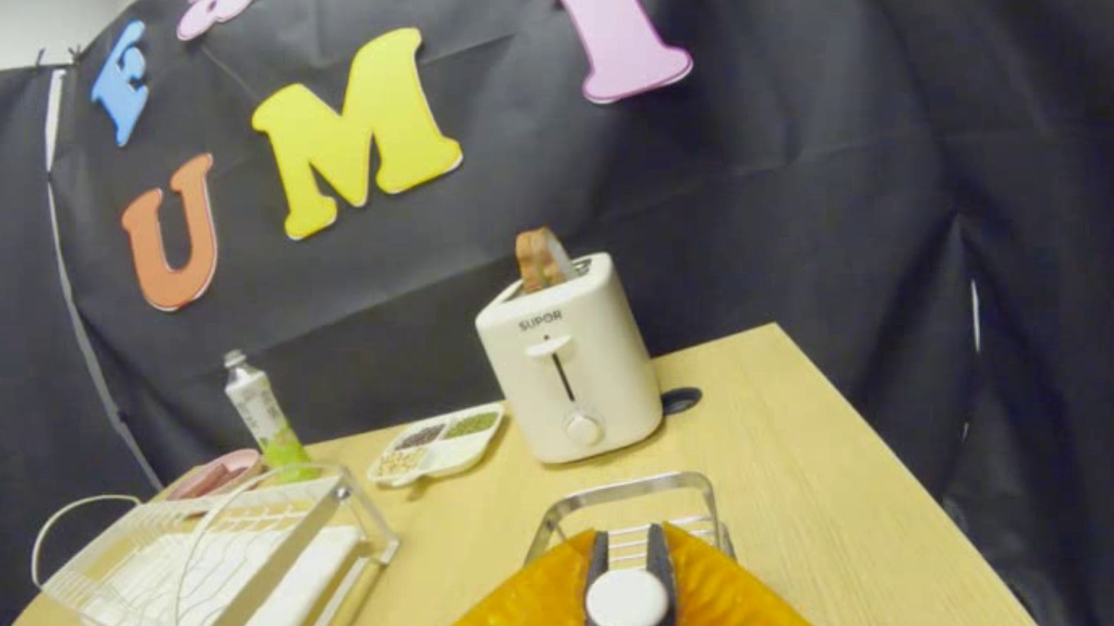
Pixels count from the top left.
<question>Pushing a blind up over this picture from the bottom, which disappears first: the white spoon at 626,602 or the white toaster at 568,366?</question>
<answer>The white spoon</answer>
<question>After trading the spots of the bottle at 256,401 and the white toaster at 568,366, which way would the bottle at 256,401 have moved in the picture, left or right?</question>
<answer>Right</answer>
<question>If the bottle at 256,401 and the white spoon at 626,602 were packed into a tray keeping their left-to-right order from the photo, which end would the bottle at 256,401 go in, left or right?</question>
<answer>Left</answer>
<question>Suppose a radar at the camera lens pinged once. Would the echo off the white toaster at 568,366 arrive after the echo off the white spoon at 626,602?</question>
<answer>Yes</answer>
